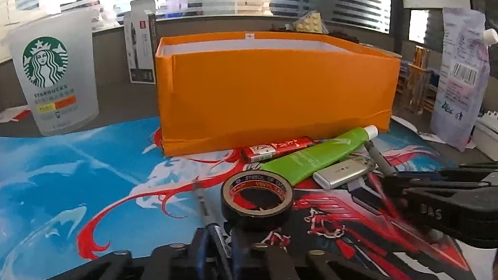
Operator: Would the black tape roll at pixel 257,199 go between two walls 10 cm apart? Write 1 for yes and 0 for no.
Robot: 1
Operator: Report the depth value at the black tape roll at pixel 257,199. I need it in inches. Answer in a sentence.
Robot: The black tape roll at pixel 257,199 sits 8.1 in from the camera.
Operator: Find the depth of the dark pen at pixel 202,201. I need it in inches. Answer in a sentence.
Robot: From the lens, the dark pen at pixel 202,201 is about 8.2 in away.
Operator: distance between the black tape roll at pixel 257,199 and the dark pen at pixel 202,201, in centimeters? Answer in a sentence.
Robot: A string stretched from the black tape roll at pixel 257,199 to the dark pen at pixel 202,201 would measure 4.5 cm.
